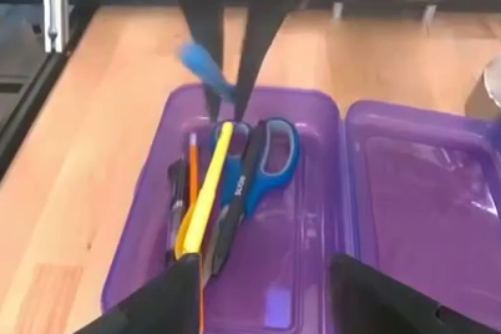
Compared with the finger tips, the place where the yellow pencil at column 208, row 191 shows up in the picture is higher.
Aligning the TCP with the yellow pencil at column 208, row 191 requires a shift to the left.
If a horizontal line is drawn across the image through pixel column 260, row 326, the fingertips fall above it.
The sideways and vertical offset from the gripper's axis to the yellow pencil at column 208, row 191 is 1.1 in left and 1.4 in down.
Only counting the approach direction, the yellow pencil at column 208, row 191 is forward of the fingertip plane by 7.2 in.
